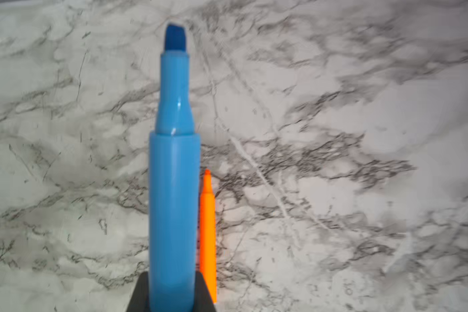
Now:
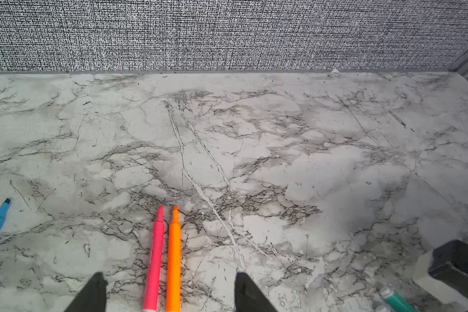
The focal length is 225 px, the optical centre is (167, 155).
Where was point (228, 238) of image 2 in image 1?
[278, 209]
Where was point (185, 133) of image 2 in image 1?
[217, 67]
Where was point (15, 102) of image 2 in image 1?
[2, 44]
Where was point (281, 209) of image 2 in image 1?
[354, 167]
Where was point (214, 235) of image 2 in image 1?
[259, 205]
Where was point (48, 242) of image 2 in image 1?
[60, 217]
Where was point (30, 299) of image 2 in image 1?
[48, 281]
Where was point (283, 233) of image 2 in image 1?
[355, 200]
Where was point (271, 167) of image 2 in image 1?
[342, 107]
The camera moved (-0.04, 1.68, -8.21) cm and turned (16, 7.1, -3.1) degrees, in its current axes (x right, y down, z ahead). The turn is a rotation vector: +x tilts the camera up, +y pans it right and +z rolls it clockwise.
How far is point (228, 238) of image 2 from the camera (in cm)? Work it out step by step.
Match in image 1: (278, 209)
Lens distortion: small, but non-square pixels can throw off triangulation
Estimated depth ≈ 30.6 cm
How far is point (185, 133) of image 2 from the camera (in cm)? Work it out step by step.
Match in image 1: (217, 67)
Lens distortion: small, but non-square pixels can throw off triangulation
Estimated depth ≈ 40.2 cm
